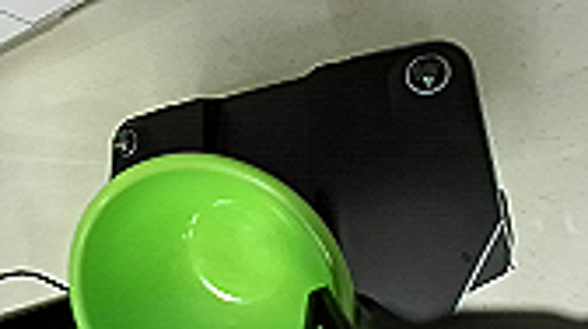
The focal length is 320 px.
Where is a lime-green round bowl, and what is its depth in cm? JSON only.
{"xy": [204, 250], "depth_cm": 17.9}
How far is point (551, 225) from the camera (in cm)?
58.3
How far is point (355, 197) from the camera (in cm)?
41.9
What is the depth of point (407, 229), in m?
0.394
